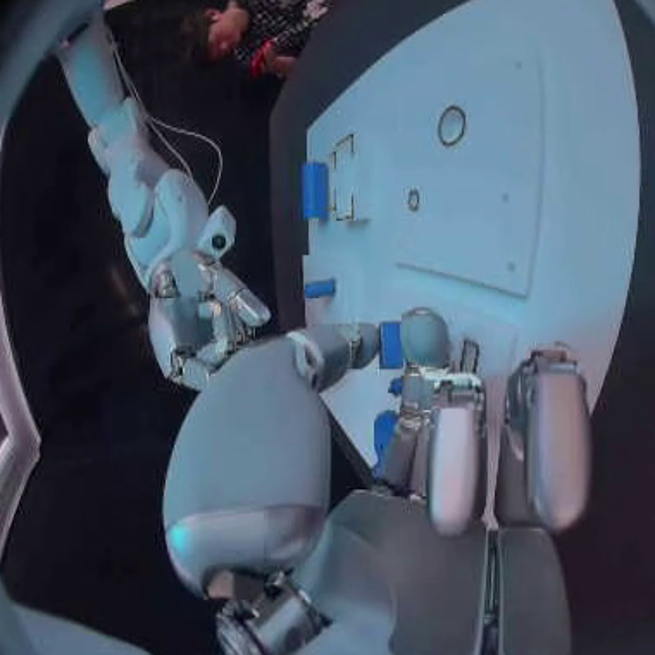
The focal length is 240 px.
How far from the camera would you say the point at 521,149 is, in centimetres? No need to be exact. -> 8 centimetres from the camera.
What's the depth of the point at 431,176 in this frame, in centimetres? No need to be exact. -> The camera is 14 centimetres from the point at 431,176.
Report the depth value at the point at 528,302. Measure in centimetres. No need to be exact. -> The point at 528,302 sits about 9 centimetres away.
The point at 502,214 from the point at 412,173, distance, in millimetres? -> Looks like 78 millimetres.
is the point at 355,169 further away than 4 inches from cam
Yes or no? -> Yes
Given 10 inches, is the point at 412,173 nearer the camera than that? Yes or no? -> Yes
